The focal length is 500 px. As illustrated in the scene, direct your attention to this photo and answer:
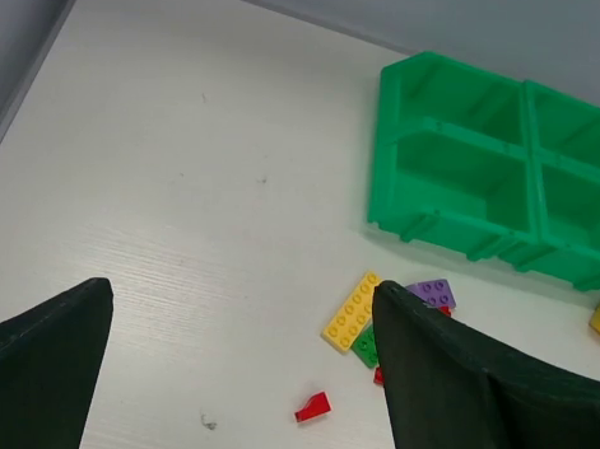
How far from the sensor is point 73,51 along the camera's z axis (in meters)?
0.584

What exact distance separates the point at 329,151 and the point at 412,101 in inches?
6.42

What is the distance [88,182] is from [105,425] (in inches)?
9.78

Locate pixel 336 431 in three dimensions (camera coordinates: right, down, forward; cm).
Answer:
(3.5, 20.1, 48.2)

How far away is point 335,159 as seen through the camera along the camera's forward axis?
2.061ft

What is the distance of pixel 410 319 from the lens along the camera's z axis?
0.113 m

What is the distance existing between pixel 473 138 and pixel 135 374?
0.453 meters

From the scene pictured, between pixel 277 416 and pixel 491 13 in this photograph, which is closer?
pixel 277 416

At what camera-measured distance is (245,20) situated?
2.261 feet

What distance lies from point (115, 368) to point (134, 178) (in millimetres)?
205

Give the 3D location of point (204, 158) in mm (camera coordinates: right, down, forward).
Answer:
(-111, -77, 572)

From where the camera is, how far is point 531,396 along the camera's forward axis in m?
0.067

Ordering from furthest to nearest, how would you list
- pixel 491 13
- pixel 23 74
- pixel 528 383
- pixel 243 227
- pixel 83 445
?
1. pixel 491 13
2. pixel 23 74
3. pixel 243 227
4. pixel 83 445
5. pixel 528 383

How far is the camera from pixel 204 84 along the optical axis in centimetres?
62.0

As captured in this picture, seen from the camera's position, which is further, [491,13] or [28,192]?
[491,13]

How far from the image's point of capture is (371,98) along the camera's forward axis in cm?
69.2

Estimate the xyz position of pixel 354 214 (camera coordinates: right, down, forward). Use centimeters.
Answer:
(6.4, -1.2, 60.0)

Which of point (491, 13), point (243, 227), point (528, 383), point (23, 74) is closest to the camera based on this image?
point (528, 383)

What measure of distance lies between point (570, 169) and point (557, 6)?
0.769 ft

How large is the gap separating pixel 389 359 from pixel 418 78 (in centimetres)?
60.4

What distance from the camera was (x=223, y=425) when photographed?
0.453 meters

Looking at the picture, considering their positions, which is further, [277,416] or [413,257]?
[413,257]

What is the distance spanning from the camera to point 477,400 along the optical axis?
0.079m
